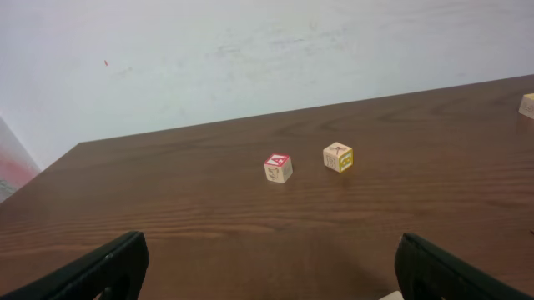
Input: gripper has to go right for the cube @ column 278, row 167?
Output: yes
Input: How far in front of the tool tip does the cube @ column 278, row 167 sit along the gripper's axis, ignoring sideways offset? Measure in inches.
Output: about 10.3 inches
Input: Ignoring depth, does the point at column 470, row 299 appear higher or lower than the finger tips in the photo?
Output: lower
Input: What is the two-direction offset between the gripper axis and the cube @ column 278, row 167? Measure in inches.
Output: right: 0.5 inches / down: 4.7 inches
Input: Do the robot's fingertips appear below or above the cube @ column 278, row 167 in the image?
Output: below
